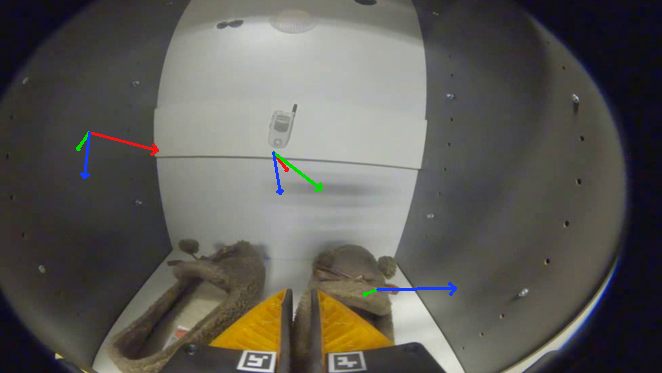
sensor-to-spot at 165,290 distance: 7.0 in.
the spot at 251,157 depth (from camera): 9.8 in.
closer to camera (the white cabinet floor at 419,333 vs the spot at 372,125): The white cabinet floor at 419,333.
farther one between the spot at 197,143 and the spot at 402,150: The spot at 402,150.
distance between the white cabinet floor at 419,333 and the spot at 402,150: 9.7 in.
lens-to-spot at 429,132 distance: 10.2 in.
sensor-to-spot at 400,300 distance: 9.0 in.
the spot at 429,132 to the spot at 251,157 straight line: 8.8 in.
